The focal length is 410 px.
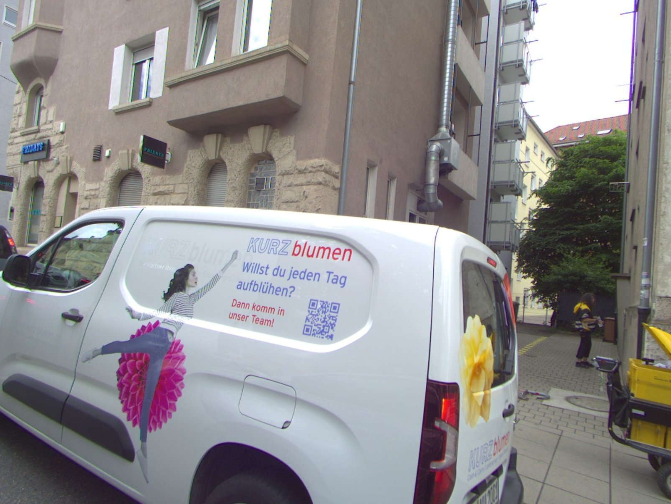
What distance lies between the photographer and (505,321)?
6.91 ft

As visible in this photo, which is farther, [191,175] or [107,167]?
[107,167]

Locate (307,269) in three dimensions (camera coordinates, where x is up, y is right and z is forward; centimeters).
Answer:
(-7, -12, 180)

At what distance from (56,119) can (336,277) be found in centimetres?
1611

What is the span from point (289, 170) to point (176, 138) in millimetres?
3972

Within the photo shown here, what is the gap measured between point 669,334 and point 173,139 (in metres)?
10.4

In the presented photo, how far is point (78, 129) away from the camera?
1323cm

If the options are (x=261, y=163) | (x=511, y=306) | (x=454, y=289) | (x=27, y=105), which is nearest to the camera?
(x=454, y=289)

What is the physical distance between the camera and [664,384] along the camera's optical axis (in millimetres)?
3649

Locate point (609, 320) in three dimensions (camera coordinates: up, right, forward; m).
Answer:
(-2.55, 10.65, 15.63)

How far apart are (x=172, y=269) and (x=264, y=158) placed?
685 centimetres

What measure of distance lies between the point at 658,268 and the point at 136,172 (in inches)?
462

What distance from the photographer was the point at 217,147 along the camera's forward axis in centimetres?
943

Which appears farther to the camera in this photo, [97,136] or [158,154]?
[97,136]

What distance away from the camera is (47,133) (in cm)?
1429

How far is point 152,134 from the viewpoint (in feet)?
36.0

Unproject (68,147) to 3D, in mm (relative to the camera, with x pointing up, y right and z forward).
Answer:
(3152, -8433, 13465)

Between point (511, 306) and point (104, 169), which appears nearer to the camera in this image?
point (511, 306)

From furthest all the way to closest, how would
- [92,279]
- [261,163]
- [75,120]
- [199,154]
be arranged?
[75,120] → [199,154] → [261,163] → [92,279]

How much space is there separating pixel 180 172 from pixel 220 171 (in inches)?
43.3

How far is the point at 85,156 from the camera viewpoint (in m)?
12.9

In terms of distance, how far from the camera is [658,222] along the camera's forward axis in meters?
5.29

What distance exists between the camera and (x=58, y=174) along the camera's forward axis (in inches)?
540
